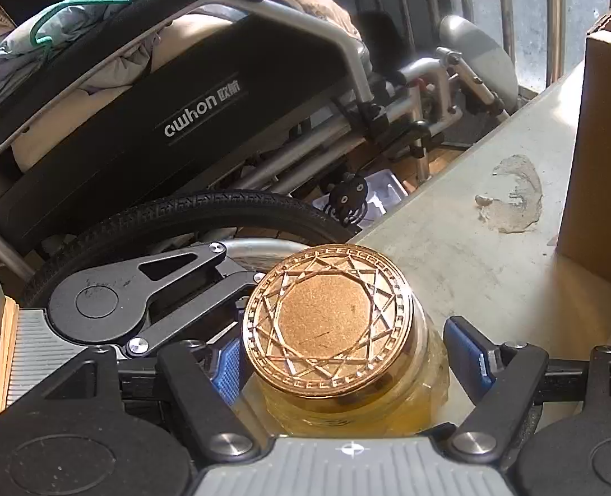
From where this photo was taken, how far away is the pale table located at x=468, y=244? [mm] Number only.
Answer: 202
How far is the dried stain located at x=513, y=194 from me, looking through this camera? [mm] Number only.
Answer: 211
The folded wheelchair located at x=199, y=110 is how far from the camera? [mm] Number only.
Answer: 383
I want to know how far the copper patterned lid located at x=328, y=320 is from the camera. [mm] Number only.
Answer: 102
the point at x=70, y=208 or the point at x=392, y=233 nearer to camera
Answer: point at x=392, y=233
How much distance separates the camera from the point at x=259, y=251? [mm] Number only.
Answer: 393
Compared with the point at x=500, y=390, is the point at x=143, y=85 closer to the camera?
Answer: No
